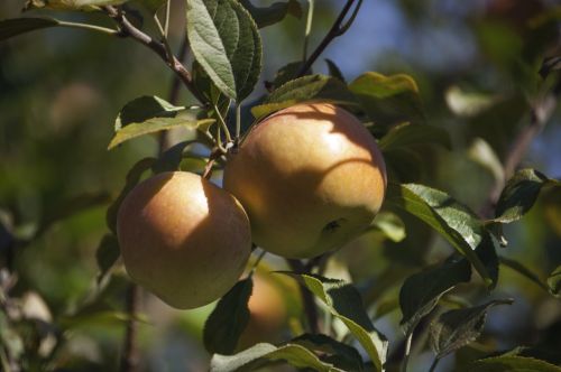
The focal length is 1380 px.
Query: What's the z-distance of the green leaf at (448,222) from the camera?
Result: 64.5 centimetres
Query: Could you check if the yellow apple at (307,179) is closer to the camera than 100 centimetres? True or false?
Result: true
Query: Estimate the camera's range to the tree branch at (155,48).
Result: 65.7 centimetres
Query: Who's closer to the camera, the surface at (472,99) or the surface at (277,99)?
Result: the surface at (277,99)
